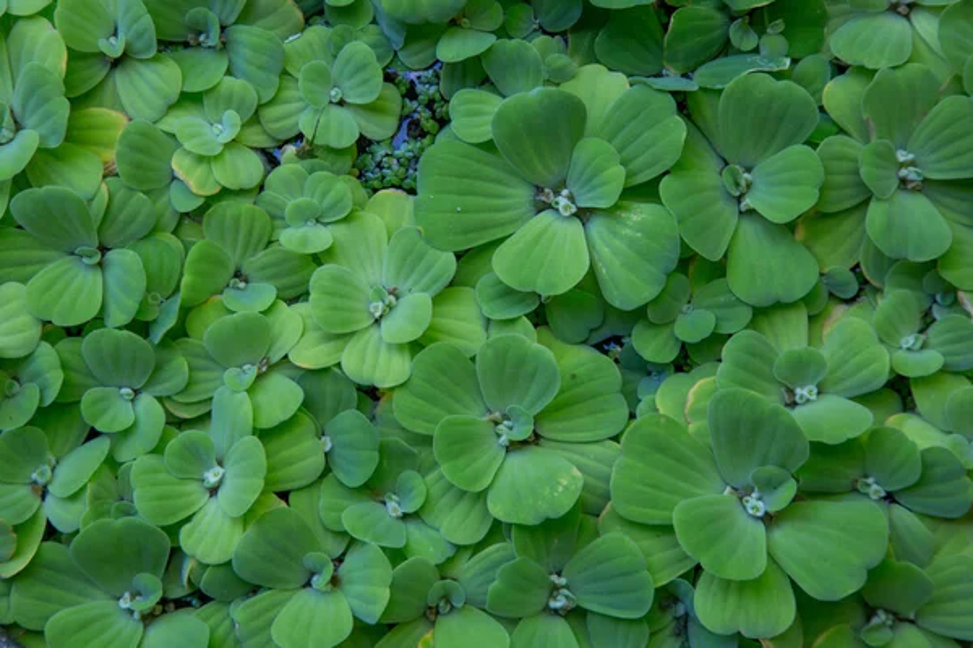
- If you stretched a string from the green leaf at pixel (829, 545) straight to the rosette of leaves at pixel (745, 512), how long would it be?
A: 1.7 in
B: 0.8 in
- A
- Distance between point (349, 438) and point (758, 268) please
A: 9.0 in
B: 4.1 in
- A
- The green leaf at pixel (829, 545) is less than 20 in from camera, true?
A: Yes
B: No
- B
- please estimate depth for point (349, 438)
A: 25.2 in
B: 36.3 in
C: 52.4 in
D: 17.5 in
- A
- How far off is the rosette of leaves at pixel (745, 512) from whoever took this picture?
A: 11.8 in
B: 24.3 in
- B
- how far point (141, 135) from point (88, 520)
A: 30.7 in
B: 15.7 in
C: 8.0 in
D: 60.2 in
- C
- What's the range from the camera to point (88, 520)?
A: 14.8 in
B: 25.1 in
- B
